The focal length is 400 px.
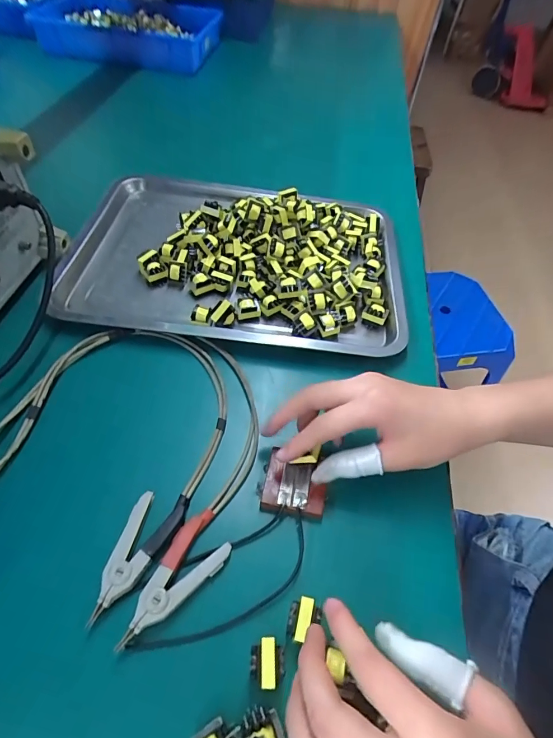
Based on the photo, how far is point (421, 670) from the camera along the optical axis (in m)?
0.220

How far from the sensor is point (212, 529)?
0.987 ft

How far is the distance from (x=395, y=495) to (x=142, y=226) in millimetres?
442

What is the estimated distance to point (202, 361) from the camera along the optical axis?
396mm

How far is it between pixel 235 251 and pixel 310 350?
0.520 ft

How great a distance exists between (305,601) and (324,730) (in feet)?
0.236

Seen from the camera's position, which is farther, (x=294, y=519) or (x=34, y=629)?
(x=34, y=629)

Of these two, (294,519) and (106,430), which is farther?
(106,430)

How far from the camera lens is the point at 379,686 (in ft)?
0.645

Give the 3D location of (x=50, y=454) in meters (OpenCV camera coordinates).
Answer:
(-0.207, 0.079, 0.366)

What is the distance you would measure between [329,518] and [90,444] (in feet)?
0.759

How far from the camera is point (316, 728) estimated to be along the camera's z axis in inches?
7.53

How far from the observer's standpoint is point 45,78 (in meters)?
0.977

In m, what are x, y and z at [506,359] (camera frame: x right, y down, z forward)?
(0.496, -0.020, 0.861)

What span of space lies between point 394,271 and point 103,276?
341mm

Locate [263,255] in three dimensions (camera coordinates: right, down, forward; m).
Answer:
(-0.016, -0.136, 0.476)

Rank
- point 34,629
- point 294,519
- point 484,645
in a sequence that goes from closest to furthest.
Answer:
point 294,519
point 484,645
point 34,629

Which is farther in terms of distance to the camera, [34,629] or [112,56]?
[112,56]

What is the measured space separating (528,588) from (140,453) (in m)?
0.371

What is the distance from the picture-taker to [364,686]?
19.9cm

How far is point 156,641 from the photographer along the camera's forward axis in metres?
0.253

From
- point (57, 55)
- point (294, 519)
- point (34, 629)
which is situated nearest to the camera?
point (294, 519)

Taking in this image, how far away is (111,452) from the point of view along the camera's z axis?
381 mm
